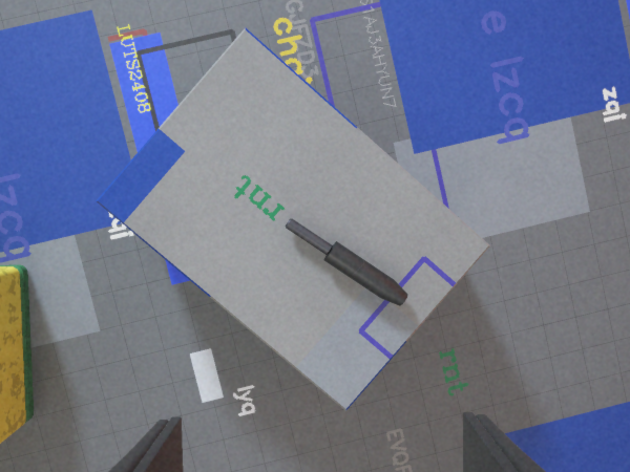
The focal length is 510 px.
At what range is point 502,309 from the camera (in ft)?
0.790

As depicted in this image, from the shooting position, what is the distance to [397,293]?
0.177 metres

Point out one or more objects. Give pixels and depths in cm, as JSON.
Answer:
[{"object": "box", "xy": [269, 176], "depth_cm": 18.0}, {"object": "plug", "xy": [353, 265], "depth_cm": 17.5}]

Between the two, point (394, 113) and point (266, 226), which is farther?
point (394, 113)

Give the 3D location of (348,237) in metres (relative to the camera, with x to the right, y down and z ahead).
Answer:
(0.012, 0.001, 0.183)

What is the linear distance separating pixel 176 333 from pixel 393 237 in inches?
4.47

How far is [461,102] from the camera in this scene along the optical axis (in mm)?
234

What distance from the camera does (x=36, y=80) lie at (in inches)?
8.88

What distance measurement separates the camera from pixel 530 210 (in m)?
0.238

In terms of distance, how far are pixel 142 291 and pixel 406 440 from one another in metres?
0.142

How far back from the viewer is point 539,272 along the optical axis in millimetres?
240

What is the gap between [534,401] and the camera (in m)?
0.244

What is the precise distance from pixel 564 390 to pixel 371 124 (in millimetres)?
156

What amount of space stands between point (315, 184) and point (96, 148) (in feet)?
0.363

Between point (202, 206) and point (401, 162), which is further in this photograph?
point (401, 162)

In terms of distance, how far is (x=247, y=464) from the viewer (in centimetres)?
24.0

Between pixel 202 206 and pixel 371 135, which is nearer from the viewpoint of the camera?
pixel 202 206

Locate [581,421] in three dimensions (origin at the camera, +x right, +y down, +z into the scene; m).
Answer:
(0.127, 0.089, 0.246)
